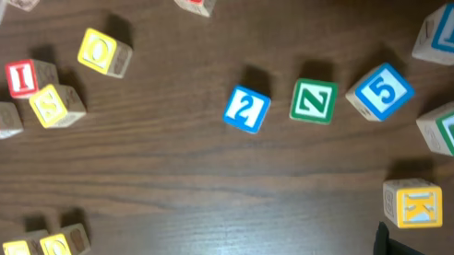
Grasp planning: width of the red-lettered cube at pixel x=30, y=74?
[a] 2.9 centimetres
[b] 1.3 centimetres
Answer: a
How far into the scene is the yellow-topped cube at pixel x=412, y=196, counting from the camera?
[a] 10.4 centimetres
[b] 31.9 centimetres
[c] 15.1 centimetres
[d] 22.0 centimetres
Answer: d
